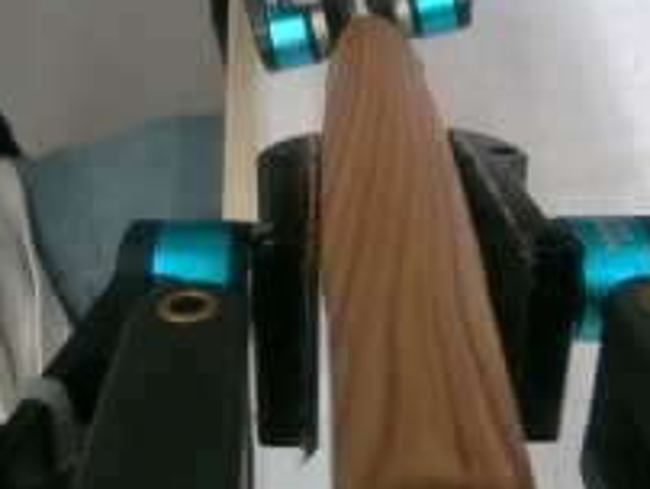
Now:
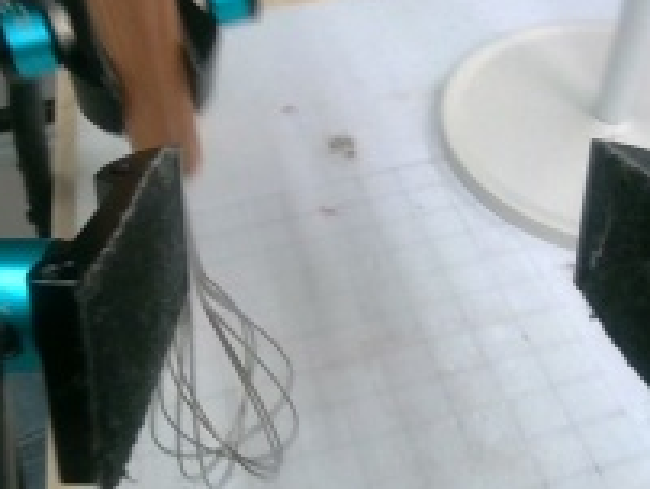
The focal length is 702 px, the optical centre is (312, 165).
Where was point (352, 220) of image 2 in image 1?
[609, 0]
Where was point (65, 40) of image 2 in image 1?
moved
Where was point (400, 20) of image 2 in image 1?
out of view
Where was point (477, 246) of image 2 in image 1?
out of view
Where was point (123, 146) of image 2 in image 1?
out of view
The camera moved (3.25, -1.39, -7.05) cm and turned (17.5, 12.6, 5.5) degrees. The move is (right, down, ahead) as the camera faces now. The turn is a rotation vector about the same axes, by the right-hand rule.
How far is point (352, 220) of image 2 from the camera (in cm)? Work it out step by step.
Same point in image 1: (609, 0)
Lens distortion: small
Corrected for the turn = (609, 0) rotated by (-17.5, -12.6, -5.5) degrees = (428, 203)
Parallax in x = 428 - 352 = 76 px
Pixels from centre = 428 - 312 = 116 px
Depth = (focal length * move right - pixels from centre * move ahead) / parallax = (702 * 3.25 - 116 * (-7.05)) / 76 = (2281.5 - (-817.8)) / 76 = 3099.3 / 76 = 40.8 cm
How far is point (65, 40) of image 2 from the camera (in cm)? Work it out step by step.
Same point in image 1: it moved, so can't triangulate
Depth by eye ~ 16.2 cm
